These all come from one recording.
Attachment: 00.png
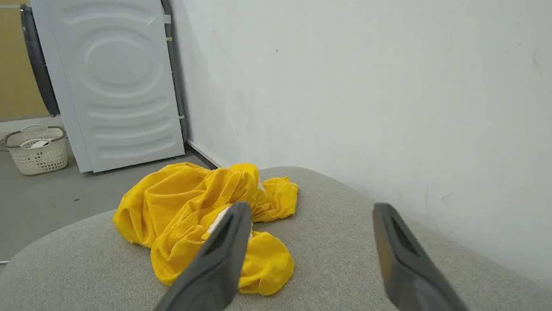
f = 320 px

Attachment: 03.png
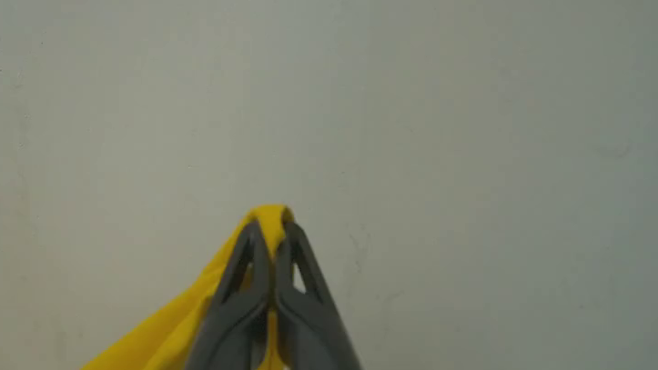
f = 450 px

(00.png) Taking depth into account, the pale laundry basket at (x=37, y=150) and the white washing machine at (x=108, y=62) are 0.5 metres apart.
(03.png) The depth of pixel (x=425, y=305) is 0.3 metres.
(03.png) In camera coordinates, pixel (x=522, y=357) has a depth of 0.3 metres.
